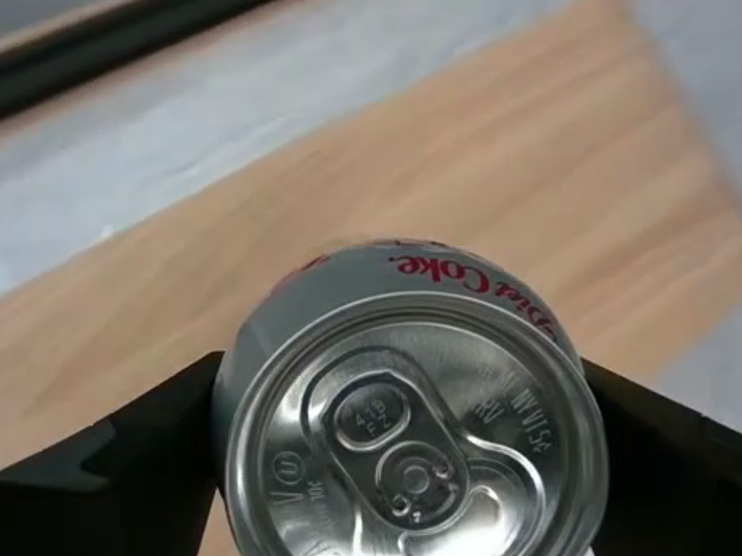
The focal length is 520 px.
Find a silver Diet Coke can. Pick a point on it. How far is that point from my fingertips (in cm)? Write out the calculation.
Where the fingertips would meet: at (377, 374), depth ~ 11.0 cm
Silver Diet Coke can: at (413, 431), depth ~ 7.6 cm
Ahead = object depth - fingertip depth = 7.6 - 11.0 = -3.4 cm
Right of the fingertips ~ 0.2 cm
Down from the fingertips ~ 0.3 cm
Distance = sqrt(ahead**2 + right**2 + down**2) = sqrt((-3.4)**2 + 0.2**2 + 0.3**2) = 3.4 cm
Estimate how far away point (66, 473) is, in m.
0.058
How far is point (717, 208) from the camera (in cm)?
28.8
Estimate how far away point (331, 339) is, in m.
0.074
